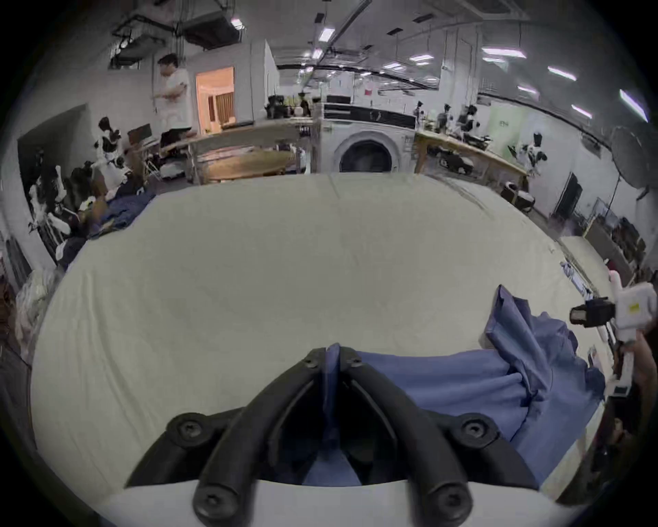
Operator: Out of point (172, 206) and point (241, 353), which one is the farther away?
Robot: point (172, 206)
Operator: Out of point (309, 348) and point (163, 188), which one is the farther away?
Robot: point (163, 188)
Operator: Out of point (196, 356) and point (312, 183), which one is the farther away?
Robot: point (312, 183)
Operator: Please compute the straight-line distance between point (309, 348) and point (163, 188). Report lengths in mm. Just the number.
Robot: 3442
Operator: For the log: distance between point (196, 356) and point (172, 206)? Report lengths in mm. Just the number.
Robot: 544
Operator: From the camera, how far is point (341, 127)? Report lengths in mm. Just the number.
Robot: 896
